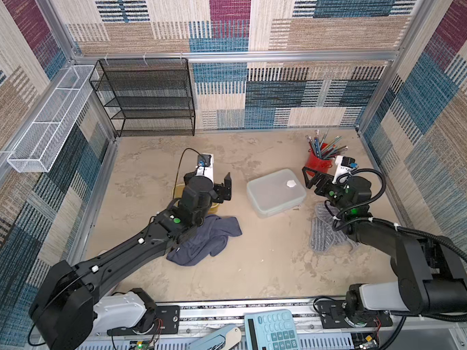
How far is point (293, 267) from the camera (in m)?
0.84
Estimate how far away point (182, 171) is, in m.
1.09
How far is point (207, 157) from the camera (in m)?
0.67
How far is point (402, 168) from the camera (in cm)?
98.8
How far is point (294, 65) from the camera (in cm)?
102.1
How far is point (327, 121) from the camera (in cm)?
124.8
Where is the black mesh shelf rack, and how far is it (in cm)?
(137, 96), 111.3 cm
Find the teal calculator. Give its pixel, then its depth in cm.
(264, 329), 71.5 cm
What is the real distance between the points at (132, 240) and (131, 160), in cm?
67.0
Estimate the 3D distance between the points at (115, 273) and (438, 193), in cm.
94.1
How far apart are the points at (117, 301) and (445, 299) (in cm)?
62.4
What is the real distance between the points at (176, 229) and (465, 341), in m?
0.86
